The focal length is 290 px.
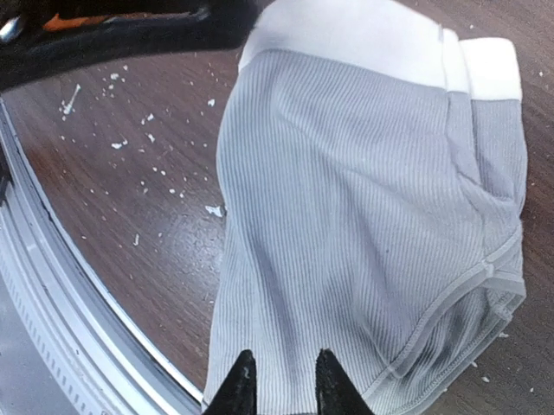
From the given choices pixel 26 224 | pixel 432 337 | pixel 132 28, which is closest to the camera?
pixel 132 28

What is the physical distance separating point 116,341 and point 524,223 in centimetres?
27.5

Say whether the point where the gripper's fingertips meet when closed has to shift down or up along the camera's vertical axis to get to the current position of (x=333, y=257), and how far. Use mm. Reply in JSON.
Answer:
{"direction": "up", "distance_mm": 31}

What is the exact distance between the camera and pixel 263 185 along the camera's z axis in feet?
0.47

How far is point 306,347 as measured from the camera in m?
0.13

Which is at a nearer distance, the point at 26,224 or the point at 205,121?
the point at 205,121

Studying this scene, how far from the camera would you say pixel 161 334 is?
16.9cm

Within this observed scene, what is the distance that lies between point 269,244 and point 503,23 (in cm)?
19.0

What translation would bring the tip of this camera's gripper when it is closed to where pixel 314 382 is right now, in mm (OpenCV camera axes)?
(15, 33, 35)

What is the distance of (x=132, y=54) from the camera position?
67 mm

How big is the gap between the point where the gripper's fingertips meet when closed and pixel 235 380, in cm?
2.6

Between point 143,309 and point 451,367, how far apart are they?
0.19m

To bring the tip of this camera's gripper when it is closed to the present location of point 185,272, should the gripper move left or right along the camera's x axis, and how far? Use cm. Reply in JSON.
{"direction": "left", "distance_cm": 5.8}

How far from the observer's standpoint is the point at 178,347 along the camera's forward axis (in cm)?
16.4

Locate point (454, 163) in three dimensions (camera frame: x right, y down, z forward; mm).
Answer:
(77, -18, 115)

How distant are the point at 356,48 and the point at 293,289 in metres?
0.13

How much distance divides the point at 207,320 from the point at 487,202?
6.22 inches

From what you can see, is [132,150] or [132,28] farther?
[132,150]

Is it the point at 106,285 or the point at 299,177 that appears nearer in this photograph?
the point at 299,177

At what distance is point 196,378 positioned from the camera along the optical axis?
0.521ft

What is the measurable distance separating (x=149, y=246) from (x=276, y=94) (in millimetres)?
122

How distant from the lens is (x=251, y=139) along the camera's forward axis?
5.76 inches

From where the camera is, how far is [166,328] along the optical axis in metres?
0.17

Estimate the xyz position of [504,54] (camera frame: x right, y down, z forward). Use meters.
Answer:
(0.123, -0.083, 0.115)

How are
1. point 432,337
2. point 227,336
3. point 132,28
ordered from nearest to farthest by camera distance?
point 132,28 < point 432,337 < point 227,336

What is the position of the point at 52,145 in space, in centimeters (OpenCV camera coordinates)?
(-22.9, -6.0, 22.9)

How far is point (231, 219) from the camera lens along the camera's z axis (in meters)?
0.15
